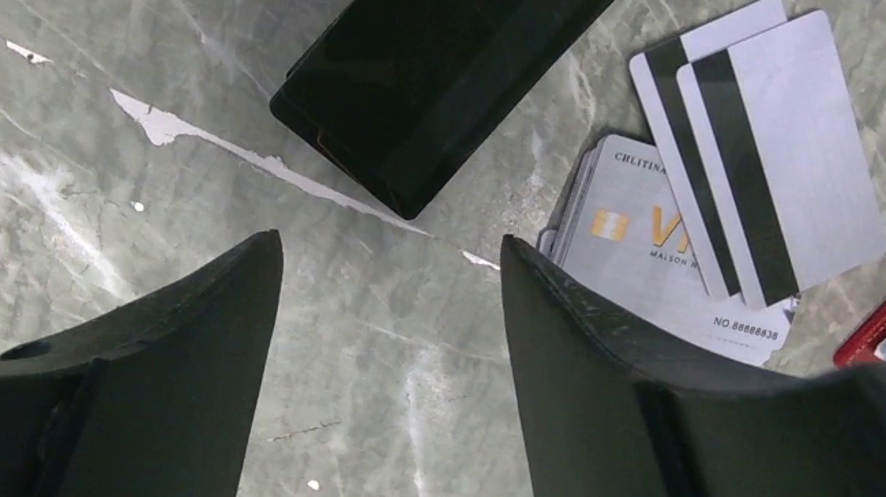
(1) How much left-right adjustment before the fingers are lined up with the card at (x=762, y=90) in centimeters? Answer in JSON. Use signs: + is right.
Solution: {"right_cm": 11.5}
